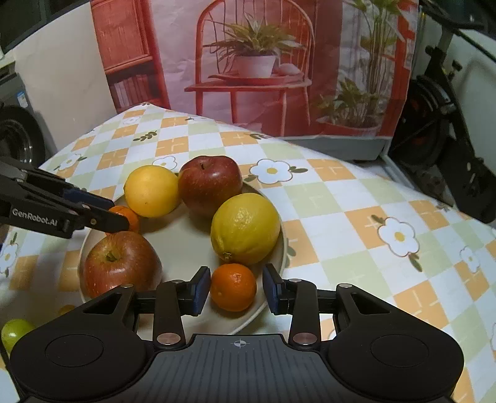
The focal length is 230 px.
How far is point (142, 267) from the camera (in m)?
0.15
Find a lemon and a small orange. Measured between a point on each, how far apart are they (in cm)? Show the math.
Lemon: pixel (245, 228), depth ≈ 16.5 cm
Small orange: pixel (233, 289), depth ≈ 15.4 cm
Difference in the image plane ≈ 4.2 cm
Depth difference = 16.5 - 15.4 = 1.1 cm
Distance = sqrt(difference in the image plane^2 + depth difference^2) = sqrt(4.2^2 + 1.1^2) = 4.3 cm
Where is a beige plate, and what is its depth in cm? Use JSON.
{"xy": [179, 238], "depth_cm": 22.5}
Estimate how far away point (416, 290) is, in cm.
16.6
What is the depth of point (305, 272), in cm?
19.6
